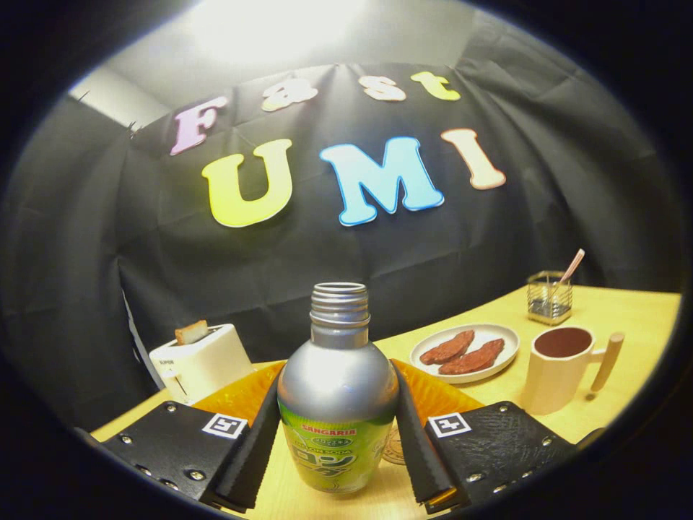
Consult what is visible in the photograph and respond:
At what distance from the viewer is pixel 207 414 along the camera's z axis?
0.061 meters

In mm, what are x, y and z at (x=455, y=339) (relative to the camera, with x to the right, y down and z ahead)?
(205, 169, 388)

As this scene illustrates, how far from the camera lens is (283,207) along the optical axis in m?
0.663

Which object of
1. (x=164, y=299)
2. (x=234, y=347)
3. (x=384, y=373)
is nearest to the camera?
(x=384, y=373)

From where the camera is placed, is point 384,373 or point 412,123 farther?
point 412,123

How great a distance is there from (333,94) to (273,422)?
1.045 metres

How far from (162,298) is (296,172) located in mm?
677

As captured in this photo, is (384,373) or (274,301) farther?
(274,301)

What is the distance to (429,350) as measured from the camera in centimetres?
38.9

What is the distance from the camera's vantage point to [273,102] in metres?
0.709

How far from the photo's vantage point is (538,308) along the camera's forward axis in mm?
376

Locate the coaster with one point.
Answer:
[393,448]

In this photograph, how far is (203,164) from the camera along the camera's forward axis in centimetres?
67.7

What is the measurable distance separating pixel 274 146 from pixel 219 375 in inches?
29.59

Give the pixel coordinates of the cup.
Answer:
(558, 377)

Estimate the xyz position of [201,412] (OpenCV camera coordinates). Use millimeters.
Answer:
(-57, 69, 61)

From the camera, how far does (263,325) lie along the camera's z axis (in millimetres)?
640

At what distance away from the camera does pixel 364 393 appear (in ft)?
0.289

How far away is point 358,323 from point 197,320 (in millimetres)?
748

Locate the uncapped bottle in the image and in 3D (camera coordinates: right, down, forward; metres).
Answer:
(337, 393), at (-0.004, 0.066, 0.086)
